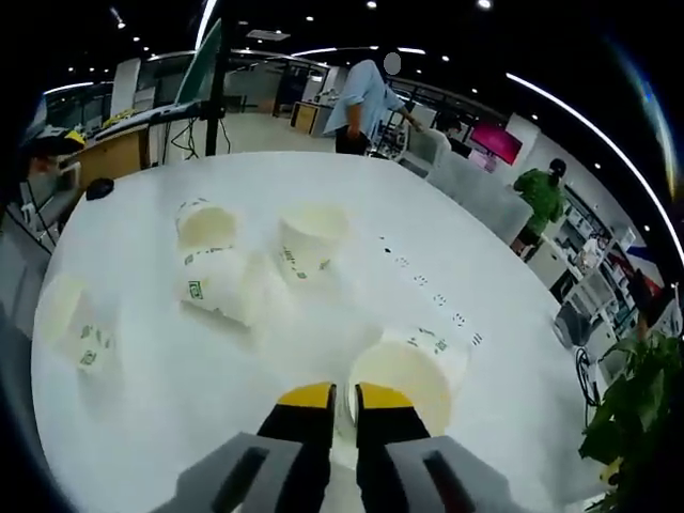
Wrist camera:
need distance the spot at pixel (366, 217) to the spot at pixel (325, 330)
Use inches. Round it.
Answer: It comes to 11 in.
Depth to the spot at pixel (377, 155), please. Use inches. Round it.
Answer: Somewhere near 171 in.
which one closer to camera, the spot at pixel (278, 161) or the spot at pixel (193, 388)?
Answer: The spot at pixel (193, 388) is nearer the lens.
Compute the depth of the spot at pixel (325, 330) in camera coordinates. Use inches. Round it.
Answer: About 9 in from the camera.
